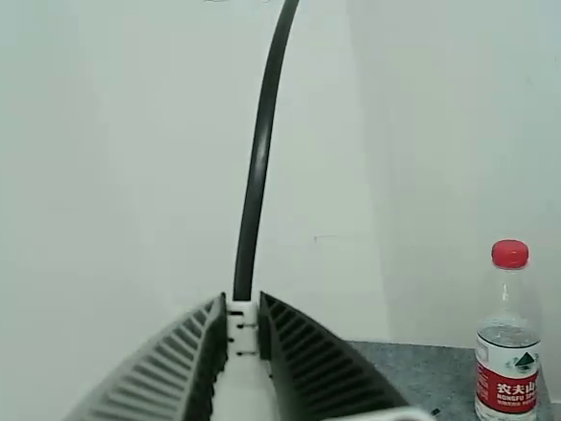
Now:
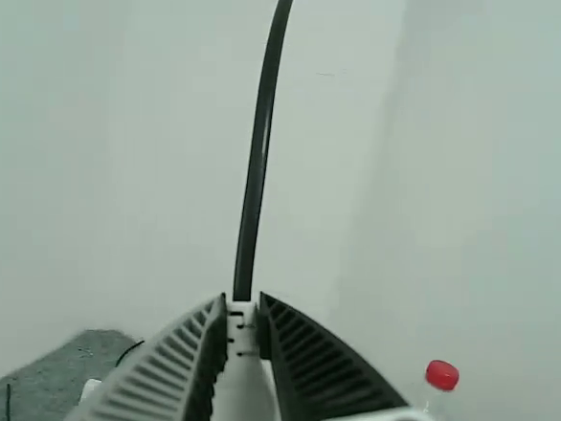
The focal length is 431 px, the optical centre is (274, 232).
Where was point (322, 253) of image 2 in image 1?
[354, 186]
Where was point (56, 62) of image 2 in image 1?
[31, 110]
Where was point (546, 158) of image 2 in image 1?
out of view
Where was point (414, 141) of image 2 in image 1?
[402, 31]
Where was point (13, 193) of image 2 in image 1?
[50, 245]
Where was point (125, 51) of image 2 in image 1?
[90, 71]
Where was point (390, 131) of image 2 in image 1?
[373, 32]
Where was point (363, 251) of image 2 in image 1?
[395, 168]
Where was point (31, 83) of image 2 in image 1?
[18, 140]
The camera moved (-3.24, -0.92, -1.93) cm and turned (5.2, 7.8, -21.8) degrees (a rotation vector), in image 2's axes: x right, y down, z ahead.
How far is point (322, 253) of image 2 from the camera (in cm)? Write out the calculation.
Match in image 1: (354, 186)
Lens distortion: small
With the camera's turn undone = (354, 186) rotated by (-5.2, -7.8, 21.8) degrees = (299, 246)
Shift in x = 299 − 322 = -23 px
Pixels from centre = 299 − 274 = 25 px
Depth = (focal length × move right − pixels from centre × move ahead) ÷ shift = (431 × (-3.24) − 25 × (-1.93)) ÷ (-23) = (-1396.44 − (-48.25)) ÷ (-23) = -1348.19 ÷ (-23) = 58.6 cm
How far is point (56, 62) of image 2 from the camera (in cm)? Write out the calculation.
Match in image 1: (31, 110)
Lens distortion: small
With the camera's turn undone = (31, 110) rotated by (-5.2, -7.8, 21.8) degrees = (19, 46)
Shift in x = 19 − 56 = -37 px
Pixels from centre = 19 − 274 = -255 px
Depth = (focal length × move right − pixels from centre × move ahead) ÷ shift = (431 × (-3.24) − (-255) × (-1.93)) ÷ (-37) = (-1396.44 − 492.15) ÷ (-37) = -1888.59 ÷ (-37) = 51.0 cm
